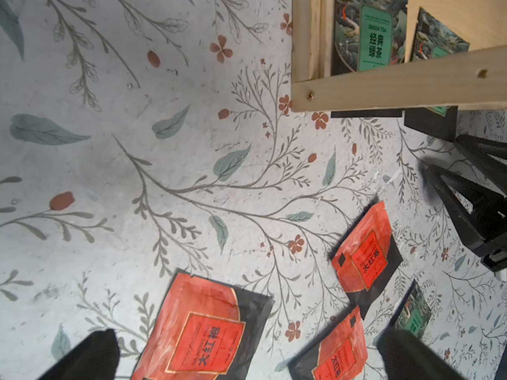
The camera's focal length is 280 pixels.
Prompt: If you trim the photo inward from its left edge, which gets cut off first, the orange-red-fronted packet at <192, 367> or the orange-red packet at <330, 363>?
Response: the orange-red-fronted packet

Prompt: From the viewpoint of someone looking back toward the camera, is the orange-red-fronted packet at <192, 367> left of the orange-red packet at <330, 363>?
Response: no

